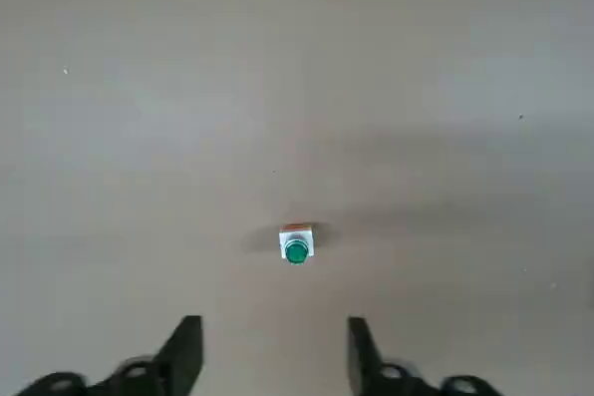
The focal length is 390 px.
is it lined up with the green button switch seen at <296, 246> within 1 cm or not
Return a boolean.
False
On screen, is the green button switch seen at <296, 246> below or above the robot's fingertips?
Above
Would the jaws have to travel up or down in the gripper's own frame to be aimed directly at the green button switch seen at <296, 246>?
Down
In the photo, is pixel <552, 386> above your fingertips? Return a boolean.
False
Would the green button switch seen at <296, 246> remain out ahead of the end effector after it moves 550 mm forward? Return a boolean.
False
